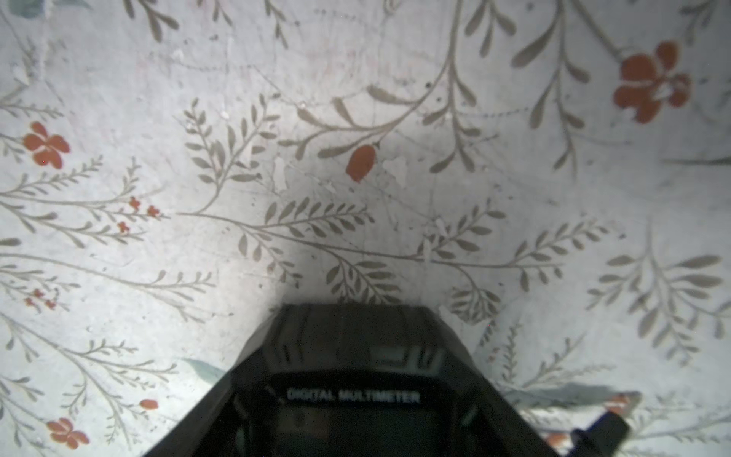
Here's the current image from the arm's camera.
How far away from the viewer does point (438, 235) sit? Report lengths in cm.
Roughly 8.8 cm from the viewpoint.
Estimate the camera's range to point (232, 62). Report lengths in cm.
It's 7.8 cm away.
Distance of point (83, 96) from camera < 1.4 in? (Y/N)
N
